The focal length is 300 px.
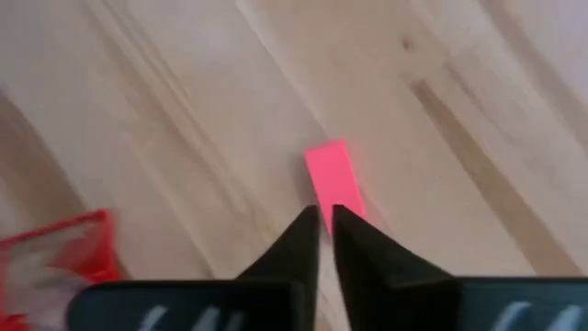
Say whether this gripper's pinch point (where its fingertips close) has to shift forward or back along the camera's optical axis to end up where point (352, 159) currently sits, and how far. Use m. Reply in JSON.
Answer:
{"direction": "forward", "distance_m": 0.034}

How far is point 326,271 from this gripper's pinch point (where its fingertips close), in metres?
0.053

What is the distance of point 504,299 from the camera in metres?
0.035

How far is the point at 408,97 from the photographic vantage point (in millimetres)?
137

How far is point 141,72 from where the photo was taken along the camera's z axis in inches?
6.20

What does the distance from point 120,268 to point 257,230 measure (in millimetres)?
85

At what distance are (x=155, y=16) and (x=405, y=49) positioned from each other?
0.416 feet

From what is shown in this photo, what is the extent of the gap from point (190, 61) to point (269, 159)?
2.57 inches

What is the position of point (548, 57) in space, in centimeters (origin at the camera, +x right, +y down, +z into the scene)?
(10.6, -4.6, 12.6)

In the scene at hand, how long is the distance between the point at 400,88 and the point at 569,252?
4.07 inches

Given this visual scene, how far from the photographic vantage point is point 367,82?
0.457ft

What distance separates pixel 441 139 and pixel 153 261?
0.162 metres

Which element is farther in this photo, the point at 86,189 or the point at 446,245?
the point at 86,189

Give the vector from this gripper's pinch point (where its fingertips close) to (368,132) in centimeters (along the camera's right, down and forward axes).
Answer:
(2.2, -3.4, 3.2)

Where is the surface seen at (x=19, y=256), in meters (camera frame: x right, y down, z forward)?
(-0.168, 0.055, 0.178)

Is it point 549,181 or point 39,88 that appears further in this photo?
point 39,88

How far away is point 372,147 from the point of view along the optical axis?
0.463ft

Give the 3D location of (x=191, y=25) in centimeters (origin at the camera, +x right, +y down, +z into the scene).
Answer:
(-5.5, -7.1, 15.1)

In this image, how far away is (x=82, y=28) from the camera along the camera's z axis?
16.2 centimetres

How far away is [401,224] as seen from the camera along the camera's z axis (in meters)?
0.141

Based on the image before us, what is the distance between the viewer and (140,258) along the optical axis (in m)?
0.166

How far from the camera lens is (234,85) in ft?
0.492

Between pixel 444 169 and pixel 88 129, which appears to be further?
pixel 88 129

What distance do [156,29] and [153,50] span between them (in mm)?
10

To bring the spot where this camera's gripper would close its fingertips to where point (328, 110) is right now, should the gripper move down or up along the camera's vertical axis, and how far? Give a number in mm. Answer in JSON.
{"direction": "up", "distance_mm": 45}
